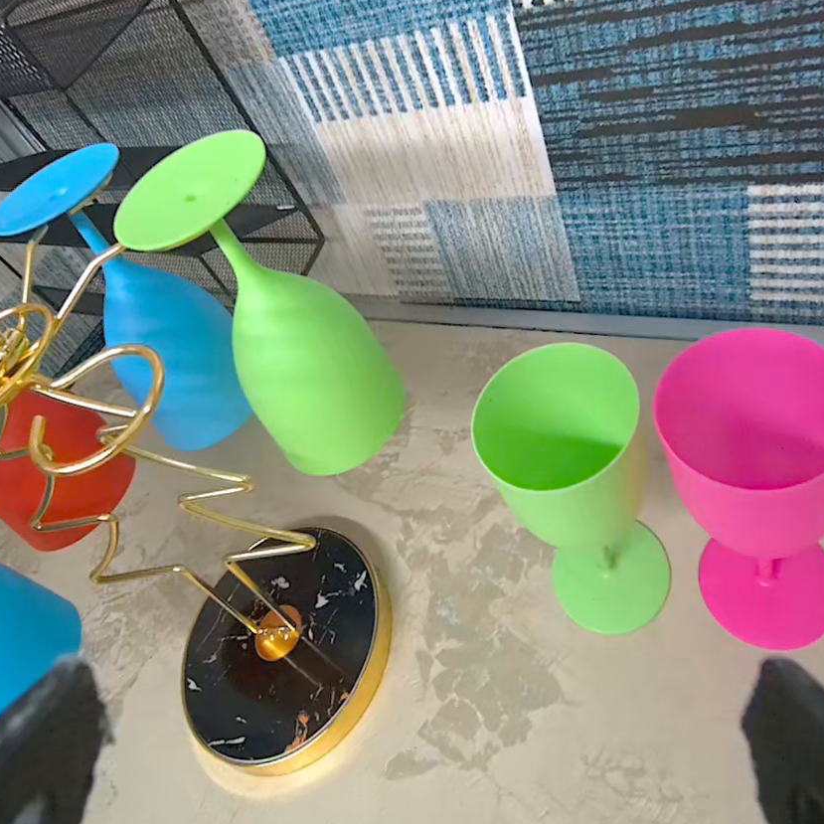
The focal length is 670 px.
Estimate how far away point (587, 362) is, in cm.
35.2
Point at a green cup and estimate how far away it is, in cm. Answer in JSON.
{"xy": [558, 409], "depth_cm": 37.4}
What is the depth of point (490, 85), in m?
0.51
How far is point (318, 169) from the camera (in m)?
0.64
